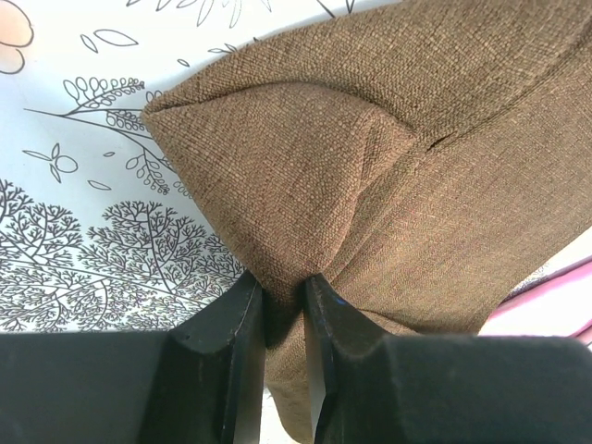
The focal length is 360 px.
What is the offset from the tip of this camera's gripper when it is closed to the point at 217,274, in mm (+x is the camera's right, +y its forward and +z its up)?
(-29, 5, -3)

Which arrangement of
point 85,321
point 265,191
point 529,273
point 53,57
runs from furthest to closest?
point 529,273, point 85,321, point 265,191, point 53,57

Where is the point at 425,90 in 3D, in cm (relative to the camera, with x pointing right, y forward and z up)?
(4.4, 11.8, 4.4)

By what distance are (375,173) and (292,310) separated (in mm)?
57

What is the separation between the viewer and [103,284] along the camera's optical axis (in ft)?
0.459

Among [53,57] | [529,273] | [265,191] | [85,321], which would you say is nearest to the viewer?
[53,57]

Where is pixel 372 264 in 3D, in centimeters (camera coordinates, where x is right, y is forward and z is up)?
(4.0, 17.5, -1.9)

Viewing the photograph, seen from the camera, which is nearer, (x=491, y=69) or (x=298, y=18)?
(x=298, y=18)

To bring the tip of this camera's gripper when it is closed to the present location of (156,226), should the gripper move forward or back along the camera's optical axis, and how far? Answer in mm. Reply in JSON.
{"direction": "back", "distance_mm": 22}

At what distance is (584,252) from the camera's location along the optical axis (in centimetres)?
24.5

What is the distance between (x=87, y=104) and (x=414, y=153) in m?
0.108

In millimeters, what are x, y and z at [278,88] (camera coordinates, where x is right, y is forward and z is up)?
(-3, 106, 40)

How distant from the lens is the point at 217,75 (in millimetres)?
98

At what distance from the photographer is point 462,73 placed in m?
0.117

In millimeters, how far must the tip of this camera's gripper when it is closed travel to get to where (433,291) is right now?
112

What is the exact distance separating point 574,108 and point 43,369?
18.6 centimetres

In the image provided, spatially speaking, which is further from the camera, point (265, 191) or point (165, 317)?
point (165, 317)

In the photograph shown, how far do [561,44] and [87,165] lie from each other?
15.6 centimetres

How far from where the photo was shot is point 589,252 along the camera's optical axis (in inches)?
9.80

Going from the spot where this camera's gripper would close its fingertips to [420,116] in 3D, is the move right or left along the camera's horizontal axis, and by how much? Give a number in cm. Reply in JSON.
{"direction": "right", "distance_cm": 4.7}

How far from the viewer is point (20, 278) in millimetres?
127

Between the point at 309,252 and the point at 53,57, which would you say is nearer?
the point at 53,57

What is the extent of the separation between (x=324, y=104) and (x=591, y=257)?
258 mm

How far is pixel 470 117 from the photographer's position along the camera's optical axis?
0.428ft

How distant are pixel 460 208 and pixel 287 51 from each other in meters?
0.112

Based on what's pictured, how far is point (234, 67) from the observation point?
0.321ft

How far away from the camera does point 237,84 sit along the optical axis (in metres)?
0.102
